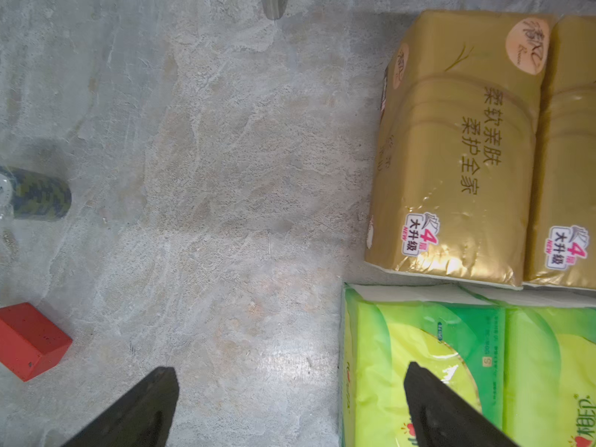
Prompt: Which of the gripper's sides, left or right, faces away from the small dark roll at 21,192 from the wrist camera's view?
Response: right

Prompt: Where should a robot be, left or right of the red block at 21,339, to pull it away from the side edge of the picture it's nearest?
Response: right

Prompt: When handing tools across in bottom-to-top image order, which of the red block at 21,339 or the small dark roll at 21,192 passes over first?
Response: the red block

